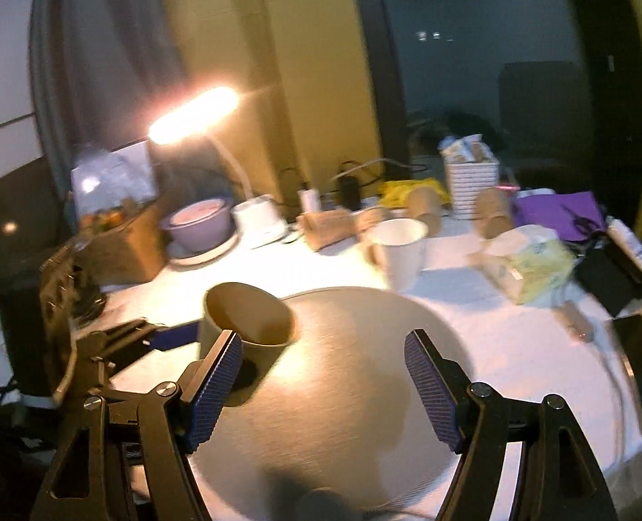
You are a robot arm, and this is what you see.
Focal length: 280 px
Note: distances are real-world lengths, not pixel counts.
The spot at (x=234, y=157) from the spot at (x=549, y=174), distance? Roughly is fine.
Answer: 94 centimetres
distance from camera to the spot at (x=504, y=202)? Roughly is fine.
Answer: 40 centimetres
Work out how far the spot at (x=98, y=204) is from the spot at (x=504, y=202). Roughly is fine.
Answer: 81 centimetres
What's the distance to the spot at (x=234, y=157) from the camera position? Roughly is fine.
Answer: 53 centimetres
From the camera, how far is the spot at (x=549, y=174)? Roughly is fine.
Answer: 65 centimetres
